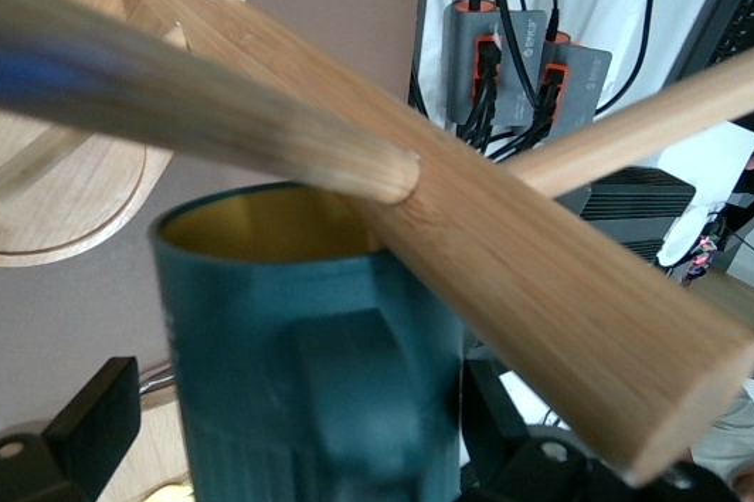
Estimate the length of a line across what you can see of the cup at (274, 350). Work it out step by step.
Real size ~ 6.4 cm
Opposite edges: (170, 350), (461, 350)
Size in the image = 461 - 170 = 291 px
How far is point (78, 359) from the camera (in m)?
0.383
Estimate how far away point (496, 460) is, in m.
0.116
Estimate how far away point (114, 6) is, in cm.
27.3
